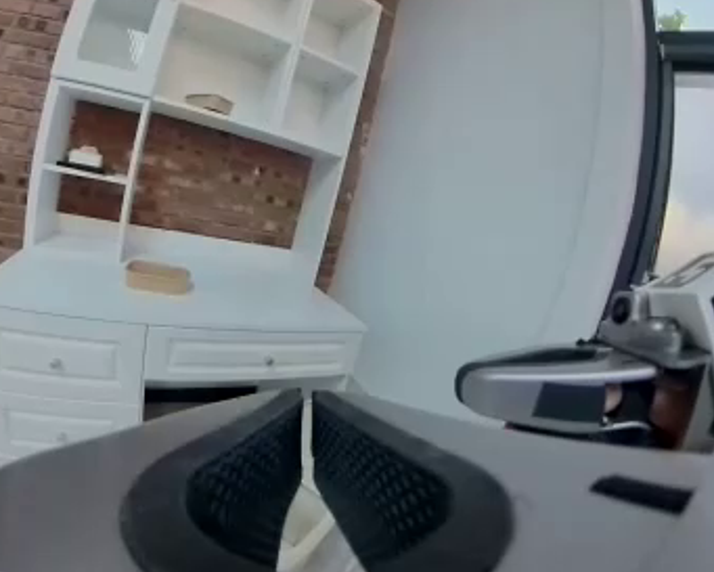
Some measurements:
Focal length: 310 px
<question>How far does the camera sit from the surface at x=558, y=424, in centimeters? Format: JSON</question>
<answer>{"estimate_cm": 15.4}</answer>
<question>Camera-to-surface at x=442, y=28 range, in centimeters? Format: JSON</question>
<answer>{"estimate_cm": 118.2}</answer>
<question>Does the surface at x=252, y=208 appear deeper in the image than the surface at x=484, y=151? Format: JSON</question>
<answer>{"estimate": true}</answer>
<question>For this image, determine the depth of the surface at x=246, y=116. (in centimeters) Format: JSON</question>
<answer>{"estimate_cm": 108.9}</answer>
